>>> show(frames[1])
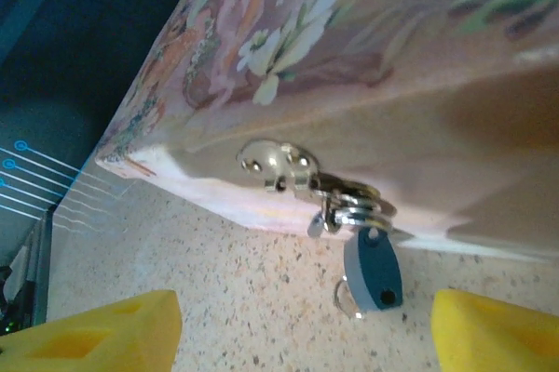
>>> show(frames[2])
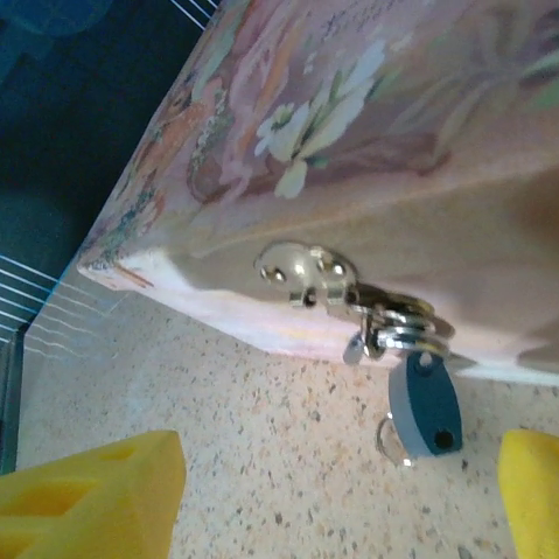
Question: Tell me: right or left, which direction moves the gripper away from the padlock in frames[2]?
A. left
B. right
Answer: A.

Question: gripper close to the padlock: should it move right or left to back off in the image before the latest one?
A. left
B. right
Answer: A.

